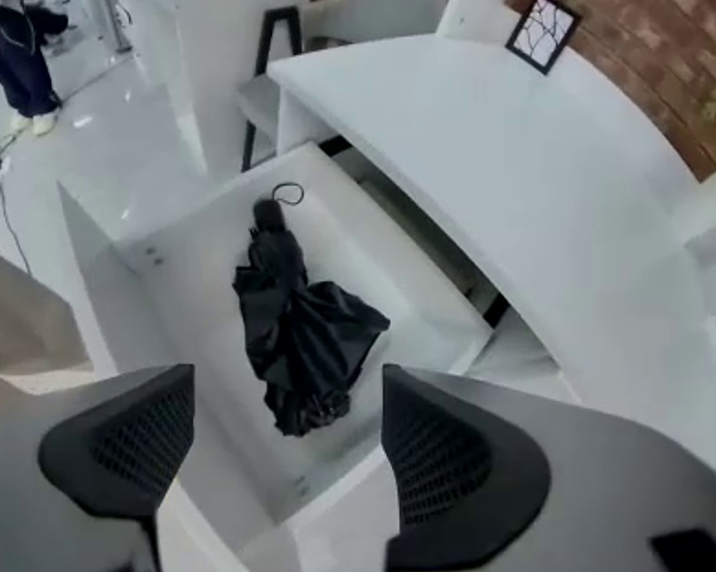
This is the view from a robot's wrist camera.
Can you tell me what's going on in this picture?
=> A gripper with two black-tipped fingers is poised above an open white drawer holding a loosely folded black umbrella, beside a curved white desk.
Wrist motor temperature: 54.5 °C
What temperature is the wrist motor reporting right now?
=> The wrist motor is reporting 54.5 °C.
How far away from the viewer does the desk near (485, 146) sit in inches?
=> 10.4 inches
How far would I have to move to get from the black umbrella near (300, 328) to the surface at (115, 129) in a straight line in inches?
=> 62.6 inches
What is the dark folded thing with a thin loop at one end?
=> A black umbrella
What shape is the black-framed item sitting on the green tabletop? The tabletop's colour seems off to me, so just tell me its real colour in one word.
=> White
